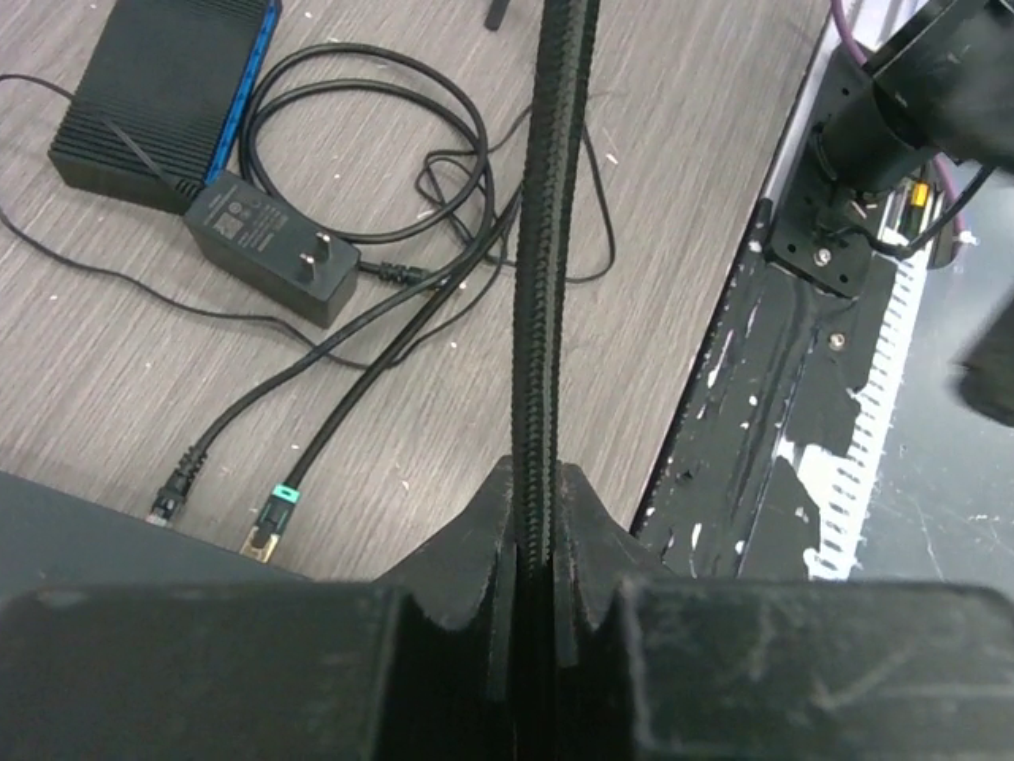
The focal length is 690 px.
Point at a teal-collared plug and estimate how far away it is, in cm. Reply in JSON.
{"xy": [273, 519], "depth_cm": 30.5}
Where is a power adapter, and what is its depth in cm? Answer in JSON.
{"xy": [259, 238], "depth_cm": 30.5}
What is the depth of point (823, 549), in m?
0.391
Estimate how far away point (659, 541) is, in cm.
36.8
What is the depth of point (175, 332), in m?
0.328
